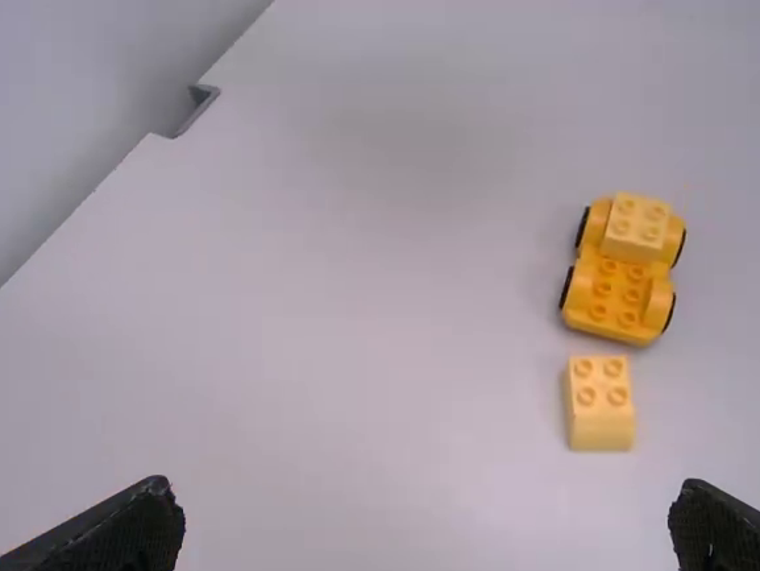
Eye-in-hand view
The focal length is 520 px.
Camera view: the block located at column 596, row 381 left or right of the gripper? Reply in plain English.
It's right for the block located at column 596, row 381.
What forward advance puts the fingertips level with the block located at column 596, row 381 in m? Reply in plain English.
Something like 0.162m.
